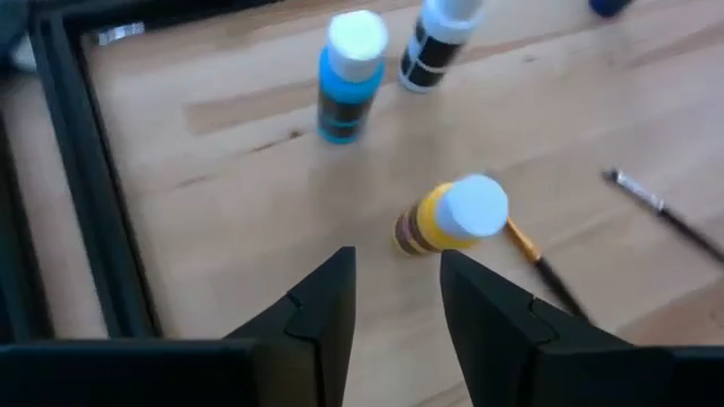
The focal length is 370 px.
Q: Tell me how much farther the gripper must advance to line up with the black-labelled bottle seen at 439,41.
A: I'd say 13.7 centimeters.
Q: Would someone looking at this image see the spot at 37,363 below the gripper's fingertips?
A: Yep.
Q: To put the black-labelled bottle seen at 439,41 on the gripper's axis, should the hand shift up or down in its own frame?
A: It's up.
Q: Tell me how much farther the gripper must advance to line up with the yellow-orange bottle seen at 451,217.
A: I'd say 4.8 centimeters.
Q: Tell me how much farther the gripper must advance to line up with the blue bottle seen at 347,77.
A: I'd say 9.1 centimeters.
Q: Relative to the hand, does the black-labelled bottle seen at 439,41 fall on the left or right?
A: Easy: right.
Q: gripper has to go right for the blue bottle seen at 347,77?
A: Nope.
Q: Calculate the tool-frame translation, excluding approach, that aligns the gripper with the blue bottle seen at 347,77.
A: Move the gripper 1.9 centimeters to the left and 5.4 centimeters up.
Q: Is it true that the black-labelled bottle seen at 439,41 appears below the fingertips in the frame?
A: Nope.
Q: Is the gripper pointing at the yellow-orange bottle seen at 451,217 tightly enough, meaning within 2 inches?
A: Yep.
